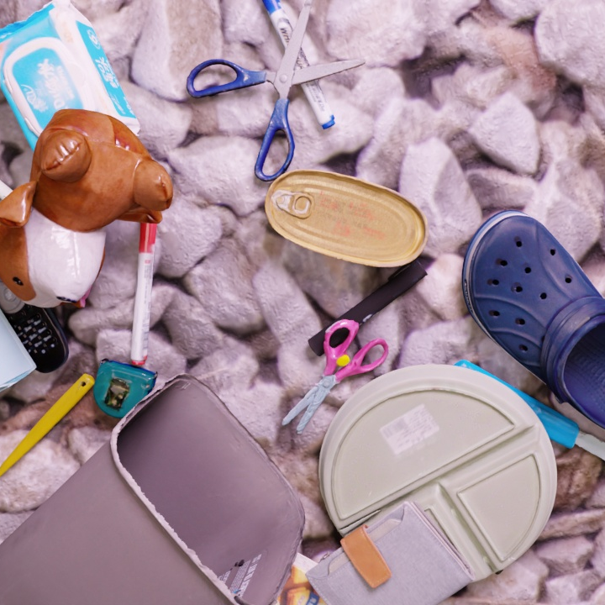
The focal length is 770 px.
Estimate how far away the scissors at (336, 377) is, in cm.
74.6
